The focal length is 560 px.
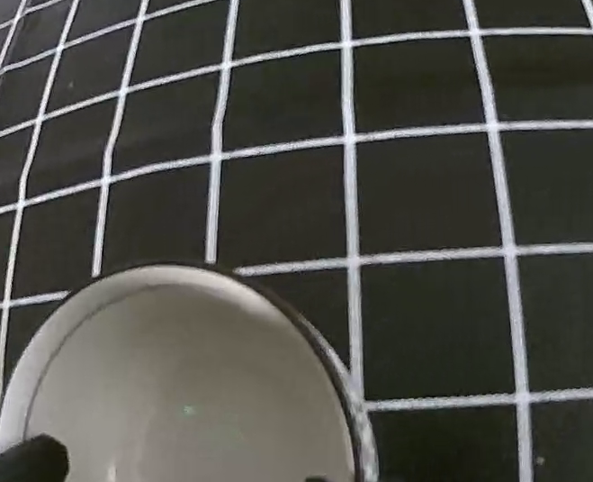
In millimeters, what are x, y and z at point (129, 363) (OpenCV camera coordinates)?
(-53, 37, 165)

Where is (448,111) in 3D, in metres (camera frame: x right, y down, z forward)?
(0.055, -0.050, 0.196)

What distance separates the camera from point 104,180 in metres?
0.230

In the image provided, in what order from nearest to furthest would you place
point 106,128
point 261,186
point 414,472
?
1. point 414,472
2. point 261,186
3. point 106,128

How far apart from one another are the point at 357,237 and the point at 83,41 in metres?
0.195

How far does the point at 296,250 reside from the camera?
0.192 metres

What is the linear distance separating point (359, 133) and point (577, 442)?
13.1 centimetres

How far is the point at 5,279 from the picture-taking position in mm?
229

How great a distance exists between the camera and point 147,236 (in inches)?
8.35

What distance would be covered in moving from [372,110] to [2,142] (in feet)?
0.637

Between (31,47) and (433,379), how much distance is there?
0.286m

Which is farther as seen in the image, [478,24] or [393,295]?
[478,24]

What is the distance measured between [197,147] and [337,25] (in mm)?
78

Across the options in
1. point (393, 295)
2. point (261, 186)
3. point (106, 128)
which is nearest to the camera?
point (393, 295)

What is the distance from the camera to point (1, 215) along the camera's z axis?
0.244 metres

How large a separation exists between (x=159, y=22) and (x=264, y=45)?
6.5 centimetres

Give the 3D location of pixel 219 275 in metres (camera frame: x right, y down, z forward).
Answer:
(-0.021, 0.009, 0.149)

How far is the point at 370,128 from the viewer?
201mm

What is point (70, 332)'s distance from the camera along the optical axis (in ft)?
0.528

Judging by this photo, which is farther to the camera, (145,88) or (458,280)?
(145,88)

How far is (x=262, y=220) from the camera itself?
0.656 ft

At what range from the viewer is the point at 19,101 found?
0.889ft

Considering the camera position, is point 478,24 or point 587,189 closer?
point 587,189
